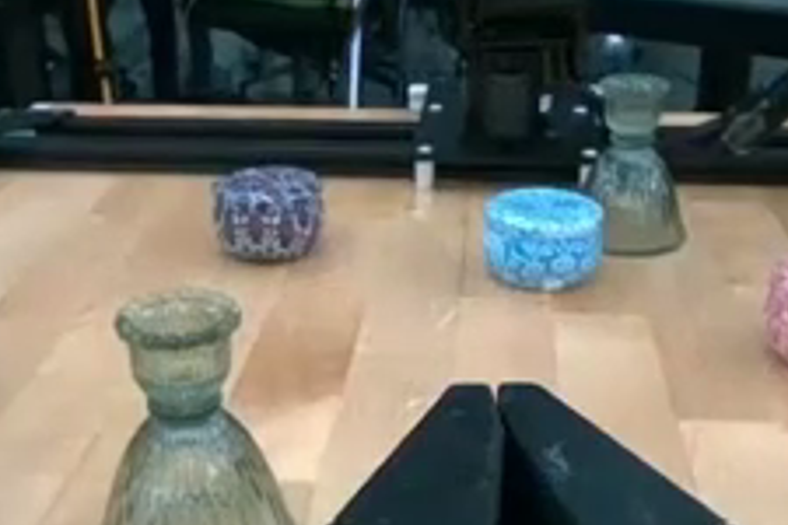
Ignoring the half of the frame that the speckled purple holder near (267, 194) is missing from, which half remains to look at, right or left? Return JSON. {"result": "left"}
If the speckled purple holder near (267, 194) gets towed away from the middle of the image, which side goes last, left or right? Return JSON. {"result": "right"}
